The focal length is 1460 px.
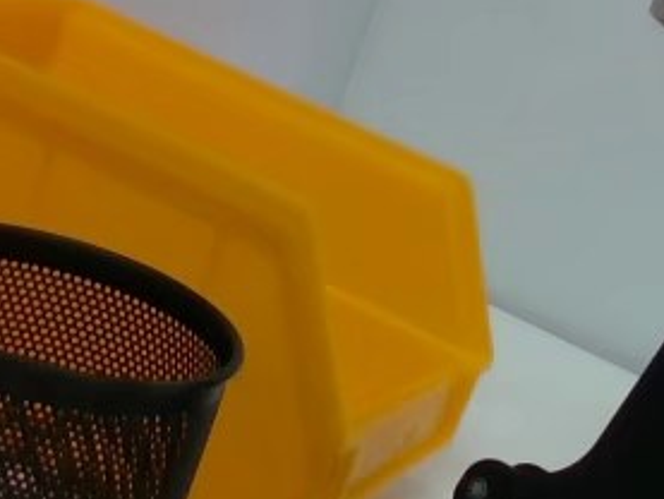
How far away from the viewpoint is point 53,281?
36.6cm

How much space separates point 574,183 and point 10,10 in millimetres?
381

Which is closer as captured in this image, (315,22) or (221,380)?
(221,380)

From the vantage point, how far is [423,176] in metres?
0.541

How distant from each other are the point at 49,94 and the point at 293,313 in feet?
0.328

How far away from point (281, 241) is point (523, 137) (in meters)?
0.451

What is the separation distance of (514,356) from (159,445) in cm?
47.5

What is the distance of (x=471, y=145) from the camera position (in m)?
0.865

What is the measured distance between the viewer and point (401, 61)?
87.8 centimetres

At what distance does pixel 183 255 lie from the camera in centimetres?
44.0

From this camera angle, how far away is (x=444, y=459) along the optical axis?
0.602 metres

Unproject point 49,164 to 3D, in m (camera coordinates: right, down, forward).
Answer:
(-0.085, -0.025, 0.455)

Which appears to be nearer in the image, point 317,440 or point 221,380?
point 221,380

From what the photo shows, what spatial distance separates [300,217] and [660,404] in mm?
139

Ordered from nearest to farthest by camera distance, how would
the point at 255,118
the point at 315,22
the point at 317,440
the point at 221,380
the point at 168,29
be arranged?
1. the point at 221,380
2. the point at 317,440
3. the point at 255,118
4. the point at 168,29
5. the point at 315,22

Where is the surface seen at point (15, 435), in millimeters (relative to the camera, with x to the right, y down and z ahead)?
(-64, 38, 301)

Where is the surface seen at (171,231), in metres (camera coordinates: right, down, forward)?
(-0.047, -0.005, 0.440)

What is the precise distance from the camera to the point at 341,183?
55.4 cm

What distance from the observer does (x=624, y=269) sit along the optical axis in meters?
0.833

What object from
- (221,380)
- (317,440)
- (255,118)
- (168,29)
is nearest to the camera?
(221,380)

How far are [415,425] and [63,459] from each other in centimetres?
20.9

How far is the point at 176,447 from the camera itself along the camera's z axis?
319 millimetres

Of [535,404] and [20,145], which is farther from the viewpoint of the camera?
[535,404]
